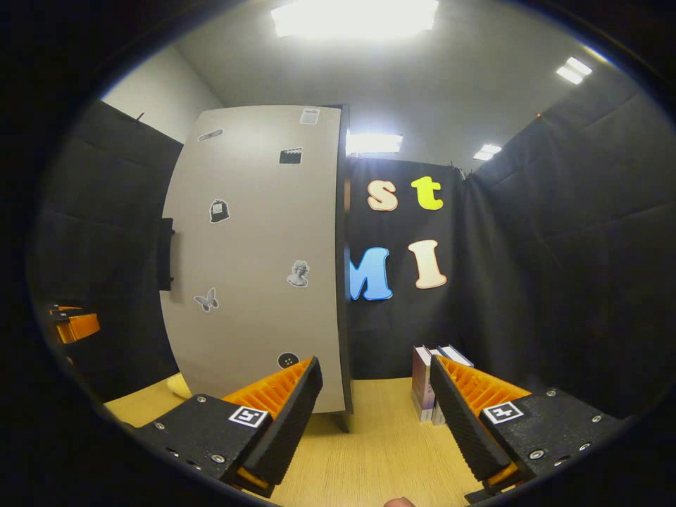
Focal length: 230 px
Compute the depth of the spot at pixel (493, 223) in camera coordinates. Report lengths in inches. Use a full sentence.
The camera sees the spot at pixel (493, 223) at a depth of 35.1 inches.
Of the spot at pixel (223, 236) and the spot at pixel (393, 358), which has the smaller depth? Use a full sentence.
Of the spot at pixel (223, 236) and the spot at pixel (393, 358), the camera is closer to the spot at pixel (223, 236).
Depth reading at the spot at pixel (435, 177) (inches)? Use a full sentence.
In this image, the depth of the spot at pixel (435, 177) is roughly 49.3 inches.
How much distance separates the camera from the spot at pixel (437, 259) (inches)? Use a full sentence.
The spot at pixel (437, 259) appears at a camera distance of 41.4 inches.
